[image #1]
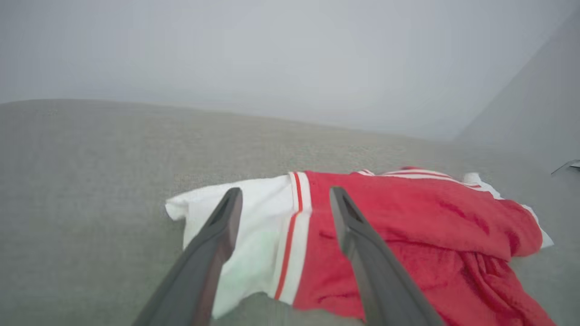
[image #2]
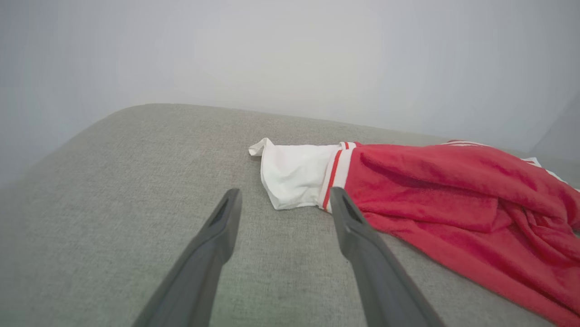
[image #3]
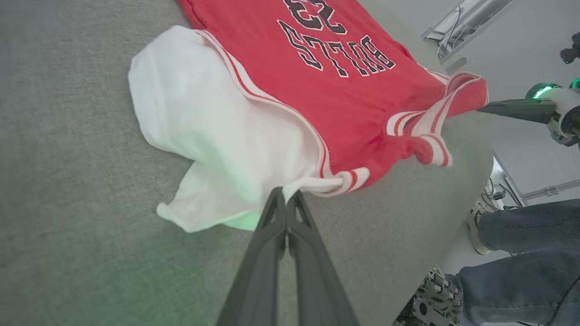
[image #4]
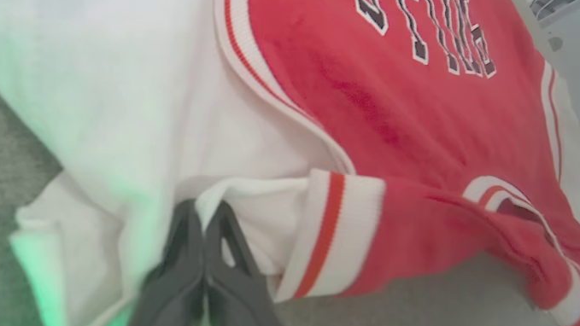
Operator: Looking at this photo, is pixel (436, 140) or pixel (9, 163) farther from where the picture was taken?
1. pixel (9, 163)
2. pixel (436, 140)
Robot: 2
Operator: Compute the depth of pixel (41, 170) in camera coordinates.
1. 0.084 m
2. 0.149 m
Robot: 1
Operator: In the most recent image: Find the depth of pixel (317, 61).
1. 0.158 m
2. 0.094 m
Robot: 1
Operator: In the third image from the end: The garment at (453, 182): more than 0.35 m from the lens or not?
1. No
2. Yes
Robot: 1
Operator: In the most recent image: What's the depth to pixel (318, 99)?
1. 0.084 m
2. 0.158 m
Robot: 2
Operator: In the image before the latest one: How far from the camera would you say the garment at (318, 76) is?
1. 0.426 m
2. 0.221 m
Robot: 2
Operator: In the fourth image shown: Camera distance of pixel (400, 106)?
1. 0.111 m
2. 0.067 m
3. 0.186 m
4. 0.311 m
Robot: 3
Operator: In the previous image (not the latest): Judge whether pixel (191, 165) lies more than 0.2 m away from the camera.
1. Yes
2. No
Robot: 2
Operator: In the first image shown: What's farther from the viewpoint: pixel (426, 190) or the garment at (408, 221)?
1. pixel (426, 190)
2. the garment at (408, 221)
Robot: 1
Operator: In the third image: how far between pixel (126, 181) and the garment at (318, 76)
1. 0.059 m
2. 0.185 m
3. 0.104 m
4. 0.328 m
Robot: 2
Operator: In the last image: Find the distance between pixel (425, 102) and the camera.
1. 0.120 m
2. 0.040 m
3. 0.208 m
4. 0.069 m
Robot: 3
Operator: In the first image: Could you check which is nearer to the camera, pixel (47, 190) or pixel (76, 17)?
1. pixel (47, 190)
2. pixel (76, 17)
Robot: 1
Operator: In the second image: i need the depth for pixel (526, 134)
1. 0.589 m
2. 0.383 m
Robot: 1
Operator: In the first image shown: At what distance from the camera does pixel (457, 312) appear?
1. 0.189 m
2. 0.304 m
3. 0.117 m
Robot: 1
